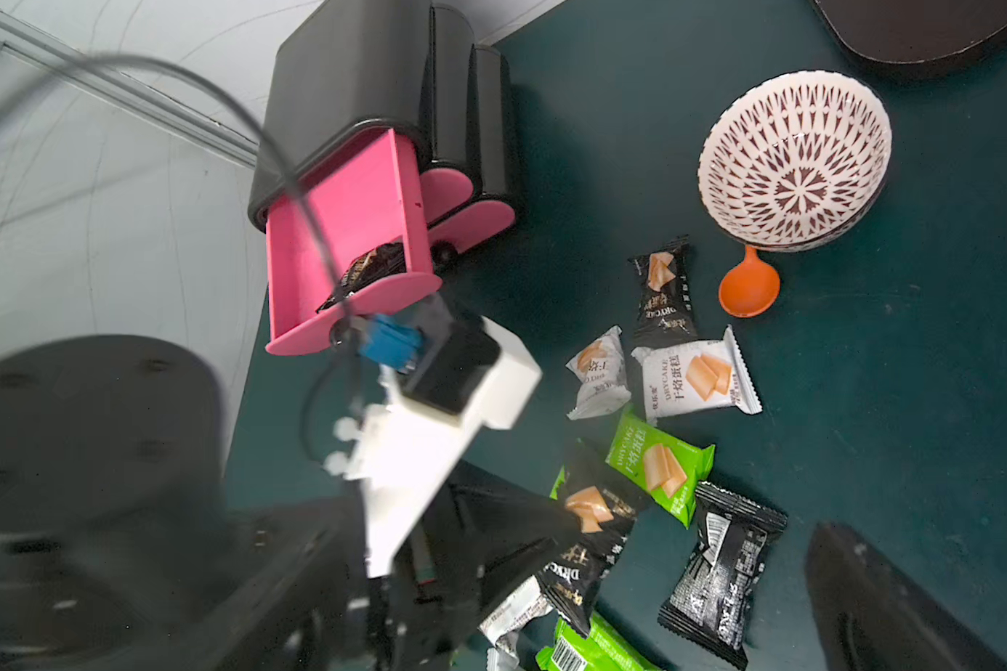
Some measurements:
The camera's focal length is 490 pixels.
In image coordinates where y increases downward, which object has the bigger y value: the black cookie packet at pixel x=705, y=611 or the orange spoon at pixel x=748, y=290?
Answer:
The black cookie packet
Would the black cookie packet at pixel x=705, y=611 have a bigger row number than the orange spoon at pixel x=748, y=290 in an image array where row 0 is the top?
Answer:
Yes
